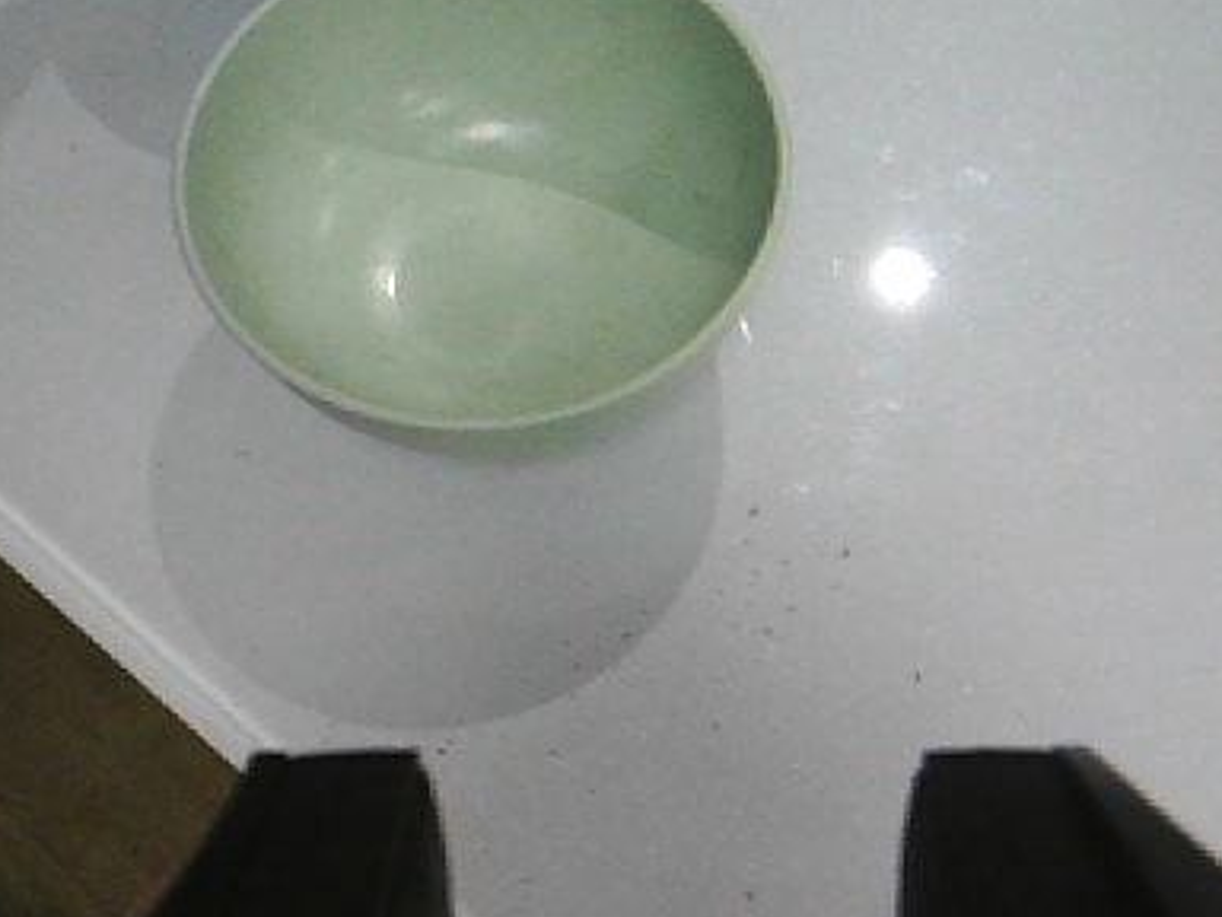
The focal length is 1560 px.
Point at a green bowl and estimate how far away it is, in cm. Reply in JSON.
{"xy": [488, 151], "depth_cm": 40.6}
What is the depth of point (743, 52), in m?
0.349
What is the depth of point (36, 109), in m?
0.421
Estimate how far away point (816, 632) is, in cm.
35.9
